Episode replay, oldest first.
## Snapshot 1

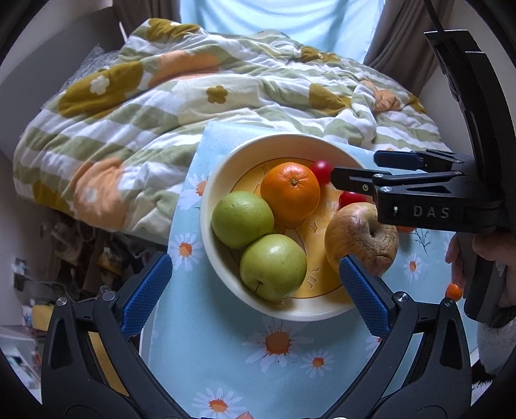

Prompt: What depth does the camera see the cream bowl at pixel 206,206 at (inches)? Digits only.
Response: 6.9

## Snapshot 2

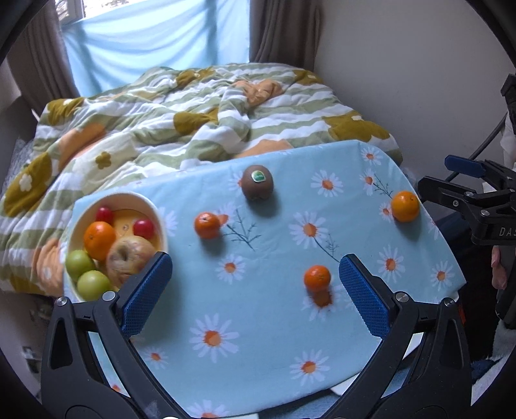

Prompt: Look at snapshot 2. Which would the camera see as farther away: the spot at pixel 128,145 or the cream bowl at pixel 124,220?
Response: spot at pixel 128,145

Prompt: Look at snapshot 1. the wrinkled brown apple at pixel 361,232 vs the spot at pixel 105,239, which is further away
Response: spot at pixel 105,239

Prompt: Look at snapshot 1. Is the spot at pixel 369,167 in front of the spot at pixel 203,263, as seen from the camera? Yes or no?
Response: no

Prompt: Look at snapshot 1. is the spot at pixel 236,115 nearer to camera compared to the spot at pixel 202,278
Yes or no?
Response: no

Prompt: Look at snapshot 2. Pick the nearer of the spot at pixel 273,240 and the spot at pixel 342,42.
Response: spot at pixel 273,240

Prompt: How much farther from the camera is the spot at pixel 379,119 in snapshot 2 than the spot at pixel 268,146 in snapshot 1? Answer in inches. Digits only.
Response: 22.7

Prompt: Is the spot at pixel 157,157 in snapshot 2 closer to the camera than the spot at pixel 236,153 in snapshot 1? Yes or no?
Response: no

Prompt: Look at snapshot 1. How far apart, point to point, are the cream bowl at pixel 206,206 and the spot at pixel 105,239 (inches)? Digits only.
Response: 27.5

